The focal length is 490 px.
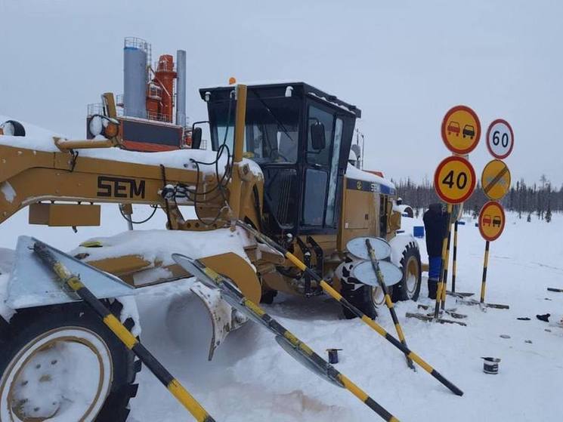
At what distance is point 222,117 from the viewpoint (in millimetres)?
6274

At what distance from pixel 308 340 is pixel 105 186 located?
2.61 metres

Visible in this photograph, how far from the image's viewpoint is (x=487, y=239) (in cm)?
731

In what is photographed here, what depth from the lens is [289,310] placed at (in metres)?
6.73

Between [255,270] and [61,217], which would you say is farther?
[255,270]

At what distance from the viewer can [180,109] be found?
105 feet

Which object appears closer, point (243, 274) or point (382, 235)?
point (243, 274)

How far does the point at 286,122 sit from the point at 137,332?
135 inches

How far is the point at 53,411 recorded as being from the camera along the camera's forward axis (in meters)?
2.77

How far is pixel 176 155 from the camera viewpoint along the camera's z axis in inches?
179

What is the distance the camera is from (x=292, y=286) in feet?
20.6

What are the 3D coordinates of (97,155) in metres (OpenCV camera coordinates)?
(-1.41, -0.43, 3.77)

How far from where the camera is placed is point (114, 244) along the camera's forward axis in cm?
381

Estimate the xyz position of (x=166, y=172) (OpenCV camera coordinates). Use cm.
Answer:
(-102, -34, 438)

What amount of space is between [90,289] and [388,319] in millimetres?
4314

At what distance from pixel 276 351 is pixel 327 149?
9.13 feet

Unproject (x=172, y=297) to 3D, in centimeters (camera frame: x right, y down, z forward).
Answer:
(-108, 86, 490)

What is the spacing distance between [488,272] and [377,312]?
569 cm

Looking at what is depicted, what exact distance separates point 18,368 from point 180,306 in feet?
7.29

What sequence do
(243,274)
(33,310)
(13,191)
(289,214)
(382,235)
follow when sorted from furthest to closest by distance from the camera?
1. (382,235)
2. (289,214)
3. (243,274)
4. (13,191)
5. (33,310)

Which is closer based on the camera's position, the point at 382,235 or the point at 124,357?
the point at 124,357

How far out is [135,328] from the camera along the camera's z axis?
124 inches

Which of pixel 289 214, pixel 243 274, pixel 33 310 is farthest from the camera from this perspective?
pixel 289 214
